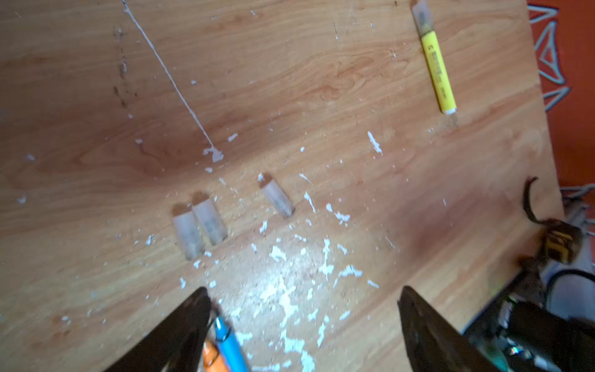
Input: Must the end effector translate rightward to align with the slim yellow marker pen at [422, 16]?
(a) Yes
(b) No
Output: a
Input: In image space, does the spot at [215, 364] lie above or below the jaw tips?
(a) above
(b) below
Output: b
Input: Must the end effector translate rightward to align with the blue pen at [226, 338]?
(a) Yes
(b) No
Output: b
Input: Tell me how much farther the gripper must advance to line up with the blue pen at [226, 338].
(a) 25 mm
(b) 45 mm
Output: b
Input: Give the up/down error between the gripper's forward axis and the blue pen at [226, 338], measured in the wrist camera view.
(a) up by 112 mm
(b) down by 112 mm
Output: b
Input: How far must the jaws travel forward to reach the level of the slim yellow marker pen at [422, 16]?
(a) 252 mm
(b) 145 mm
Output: a
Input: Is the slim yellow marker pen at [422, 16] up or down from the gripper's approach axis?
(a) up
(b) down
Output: a
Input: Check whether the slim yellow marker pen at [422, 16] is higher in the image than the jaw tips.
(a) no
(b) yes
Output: b
